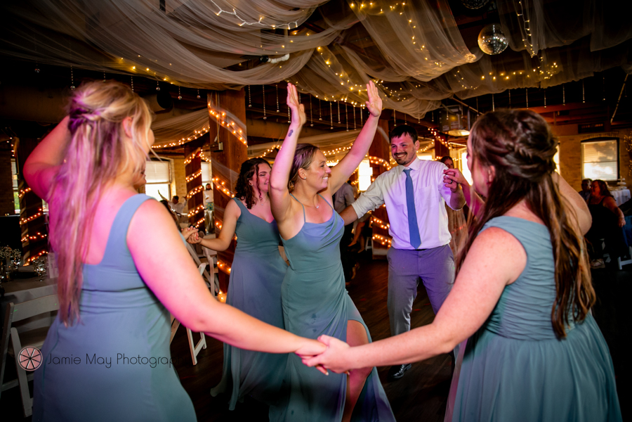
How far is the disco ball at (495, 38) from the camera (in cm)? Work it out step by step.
Edges: (493, 23), (493, 54)
True size ≈ 28.2 cm
Apparent size = 54 - 23 = 31 px
Focal length ≈ 390 px
Distance from the camera = focal length · true size / apparent size = 390 · 28.2 / 31 = 354.8 cm
